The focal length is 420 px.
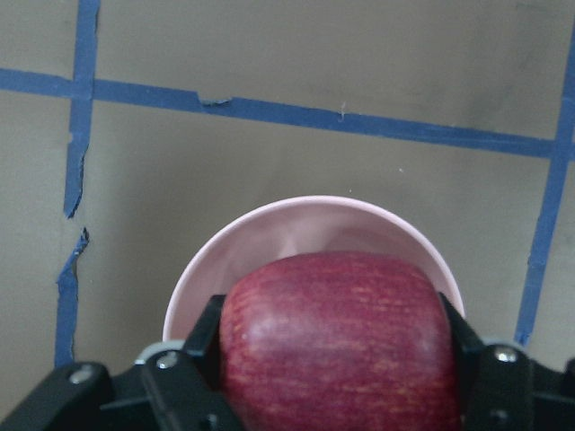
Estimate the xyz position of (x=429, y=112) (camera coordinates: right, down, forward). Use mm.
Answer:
(67, -50, 209)

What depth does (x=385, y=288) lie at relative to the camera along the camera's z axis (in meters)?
0.123

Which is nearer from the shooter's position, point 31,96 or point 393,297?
point 393,297

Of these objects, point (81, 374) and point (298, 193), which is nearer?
point (81, 374)

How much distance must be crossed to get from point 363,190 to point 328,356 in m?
0.115

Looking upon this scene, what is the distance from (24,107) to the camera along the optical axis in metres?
0.196

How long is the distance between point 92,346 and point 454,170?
205 millimetres

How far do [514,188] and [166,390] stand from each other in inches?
7.72

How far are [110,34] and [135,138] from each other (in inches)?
1.91

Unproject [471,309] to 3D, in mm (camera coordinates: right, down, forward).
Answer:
(94, 51, 225)

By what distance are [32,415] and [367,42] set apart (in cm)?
19.3

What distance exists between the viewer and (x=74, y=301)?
210 millimetres

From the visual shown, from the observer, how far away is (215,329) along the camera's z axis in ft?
0.411

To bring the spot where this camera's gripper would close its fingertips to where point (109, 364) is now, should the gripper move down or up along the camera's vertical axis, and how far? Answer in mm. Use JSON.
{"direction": "down", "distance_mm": 39}

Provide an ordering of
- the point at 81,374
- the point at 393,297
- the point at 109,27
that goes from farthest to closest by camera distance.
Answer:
the point at 109,27 > the point at 393,297 > the point at 81,374

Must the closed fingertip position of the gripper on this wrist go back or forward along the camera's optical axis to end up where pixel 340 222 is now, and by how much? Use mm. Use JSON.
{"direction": "forward", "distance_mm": 37}

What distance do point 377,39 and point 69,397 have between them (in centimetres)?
19.0

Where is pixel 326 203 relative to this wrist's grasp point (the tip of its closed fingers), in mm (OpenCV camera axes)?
(3, -43, 33)

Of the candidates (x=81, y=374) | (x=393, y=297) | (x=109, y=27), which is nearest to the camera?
(x=81, y=374)

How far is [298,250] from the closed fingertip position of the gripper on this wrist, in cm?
5.2

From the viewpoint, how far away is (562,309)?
22.8cm

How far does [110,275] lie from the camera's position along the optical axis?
0.687 ft

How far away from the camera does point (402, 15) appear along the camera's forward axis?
0.664ft

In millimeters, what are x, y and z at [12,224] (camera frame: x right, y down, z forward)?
(-137, 5, 203)

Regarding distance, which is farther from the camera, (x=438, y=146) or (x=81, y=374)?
(x=438, y=146)

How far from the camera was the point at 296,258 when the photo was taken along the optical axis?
0.455ft

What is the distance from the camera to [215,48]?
0.199 metres
